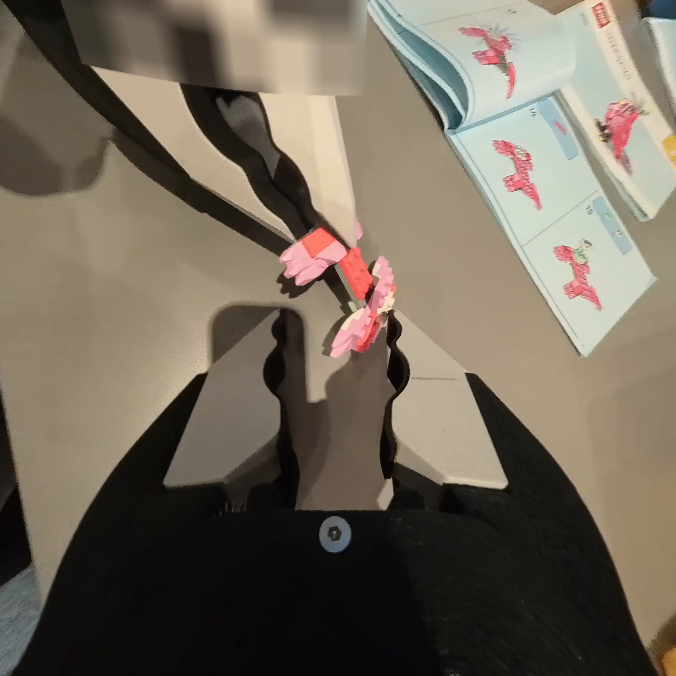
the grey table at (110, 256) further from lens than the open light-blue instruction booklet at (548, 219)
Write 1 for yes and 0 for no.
0
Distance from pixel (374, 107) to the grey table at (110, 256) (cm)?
18.6
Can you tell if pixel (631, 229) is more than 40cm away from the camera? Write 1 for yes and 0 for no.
0
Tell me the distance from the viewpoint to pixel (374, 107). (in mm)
191
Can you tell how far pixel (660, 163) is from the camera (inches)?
11.0
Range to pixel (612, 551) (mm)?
199
